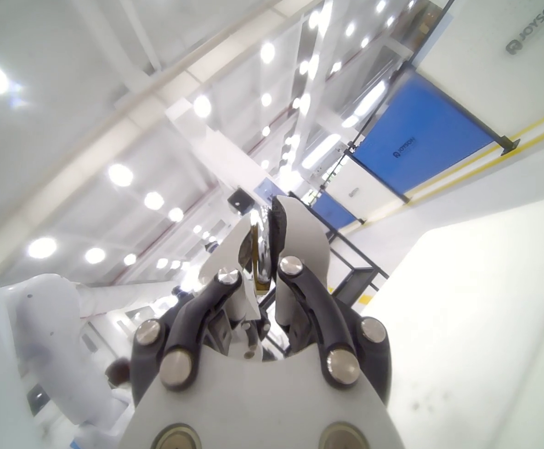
(1) Let me know the depth of the spot at pixel (118, 67). [meters]
Solution: roughly 2.16m
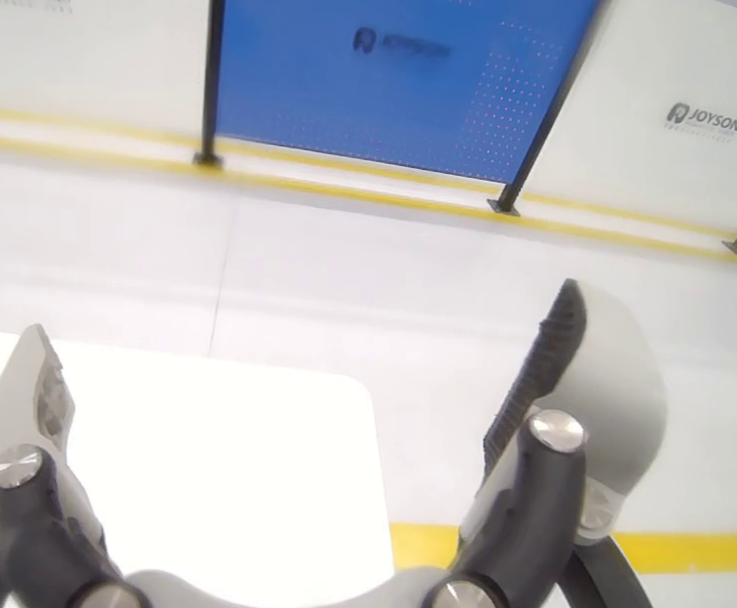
(2) Let me know the depth of the fence located at (411, 38). [meters]
Solution: roughly 1.90m
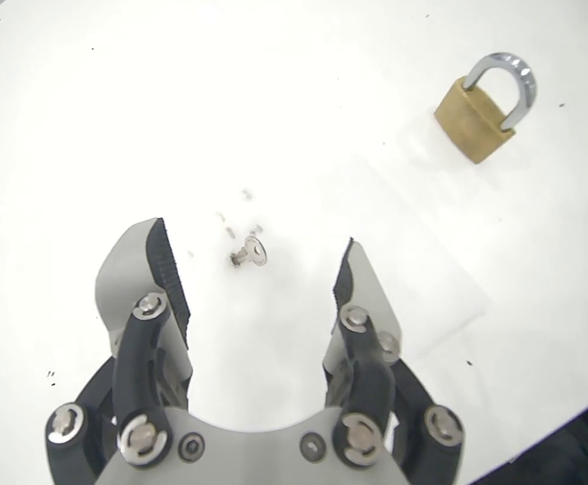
(3) Let me know the depth of the padlock located at (477, 120). [meters]
Solution: roughly 0.17m
